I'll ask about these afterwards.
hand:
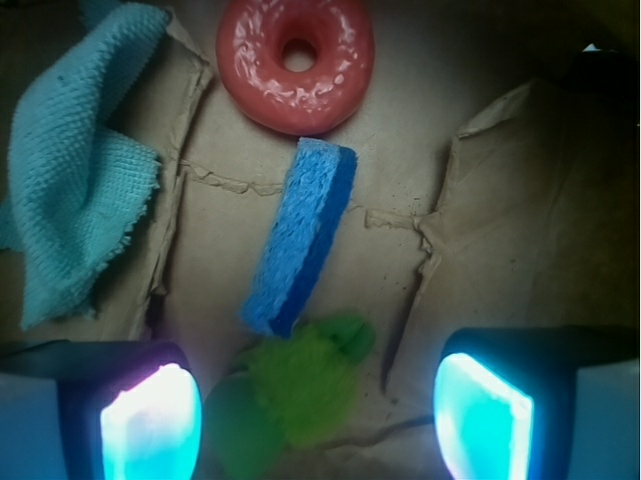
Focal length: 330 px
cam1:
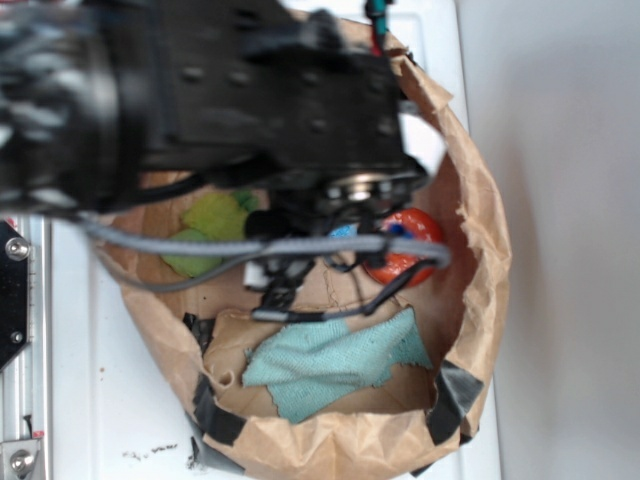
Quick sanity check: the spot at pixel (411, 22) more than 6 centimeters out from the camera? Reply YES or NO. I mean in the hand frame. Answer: YES
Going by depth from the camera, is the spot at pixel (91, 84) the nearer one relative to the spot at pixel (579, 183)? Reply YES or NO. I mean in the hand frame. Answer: YES
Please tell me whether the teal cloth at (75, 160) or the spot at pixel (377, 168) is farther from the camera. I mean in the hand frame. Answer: The spot at pixel (377, 168) sits farther back.
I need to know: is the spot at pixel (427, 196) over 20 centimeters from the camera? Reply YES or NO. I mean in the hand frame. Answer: NO
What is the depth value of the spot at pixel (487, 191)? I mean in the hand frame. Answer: Estimated at 10.8 centimeters.
